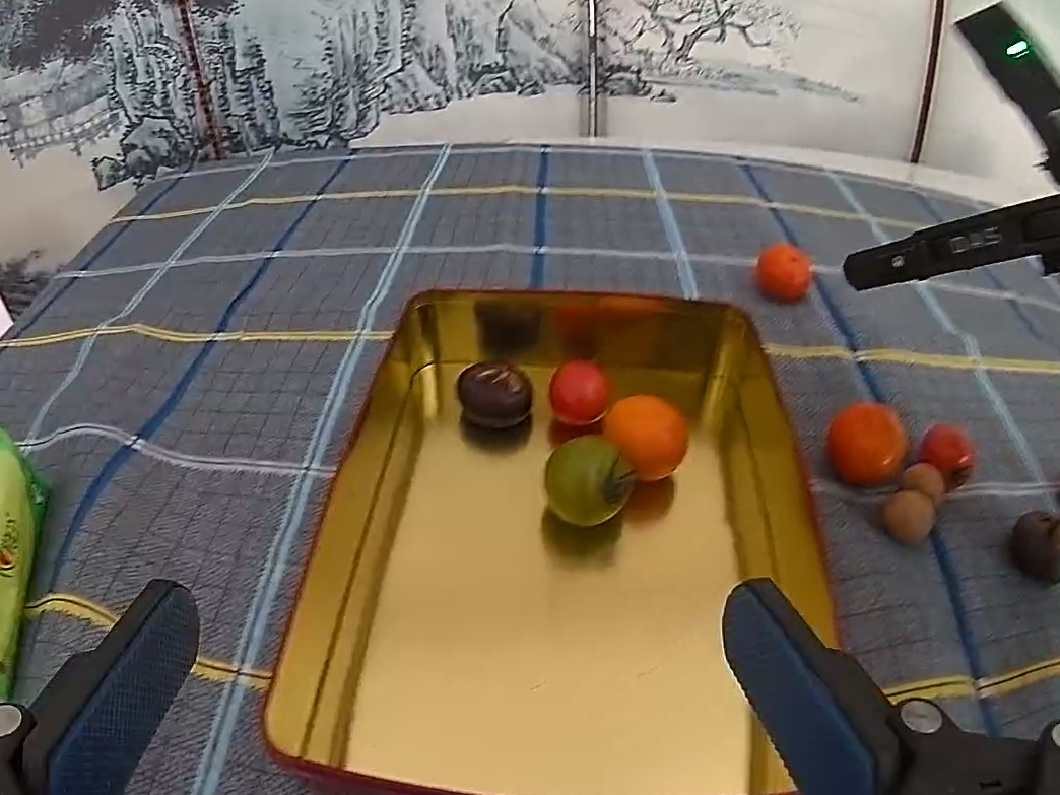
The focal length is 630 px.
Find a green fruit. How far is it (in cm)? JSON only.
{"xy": [587, 481], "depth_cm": 24.3}
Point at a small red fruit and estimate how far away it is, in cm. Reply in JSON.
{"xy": [579, 392], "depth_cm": 29.0}
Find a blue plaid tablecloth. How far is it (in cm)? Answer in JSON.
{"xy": [223, 446], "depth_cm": 31.6}
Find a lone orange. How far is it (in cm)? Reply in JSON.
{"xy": [785, 270], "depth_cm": 36.3}
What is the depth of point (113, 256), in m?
0.51
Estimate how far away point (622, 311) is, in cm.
30.8
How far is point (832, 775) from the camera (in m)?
0.06
